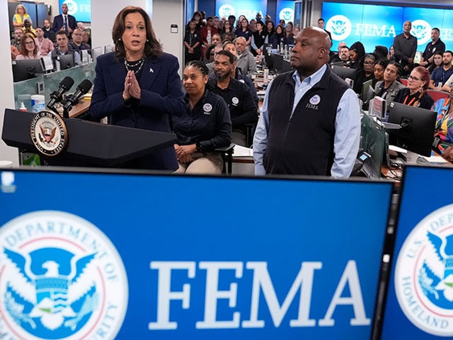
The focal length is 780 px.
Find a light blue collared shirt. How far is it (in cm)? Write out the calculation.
Location: (341, 127)
Endpoints: (258, 123), (359, 129)
Span in the image = sqrt((359 - 258)^2 + (129 - 123)^2) = 101 px
Physical span: about 58.1 cm
Depth = focal length * physical span / span in the image = 780 * 58.1 / 101 = 448.7 cm
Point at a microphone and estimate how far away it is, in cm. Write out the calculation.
Location: (77, 94)
Endpoints: (64, 109), (90, 81)
Span in the image = sqrt((90 - 64)^2 + (109 - 81)^2) = 38 px
Physical span: about 22.9 cm
Depth = focal length * physical span / span in the image = 780 * 22.9 / 38 = 470.1 cm
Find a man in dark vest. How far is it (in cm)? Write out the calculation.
Location: (307, 116)
Endpoints: (302, 174), (317, 27)
Span in the image = sqrt((317 - 302)^2 + (174 - 27)^2) = 148 px
Physical span: about 86.3 cm
Depth = focal length * physical span / span in the image = 780 * 86.3 / 148 = 454.8 cm
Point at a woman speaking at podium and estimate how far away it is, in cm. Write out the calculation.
Location: (138, 85)
Endpoints: (125, 8), (154, 168)
Span in the image = sqrt((154 - 125)^2 + (168 - 8)^2) = 163 px
Physical span: about 92.8 cm
Depth = focal length * physical span / span in the image = 780 * 92.8 / 163 = 444.1 cm
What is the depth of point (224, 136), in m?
6.186
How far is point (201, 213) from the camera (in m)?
2.678
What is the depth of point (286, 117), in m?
4.590
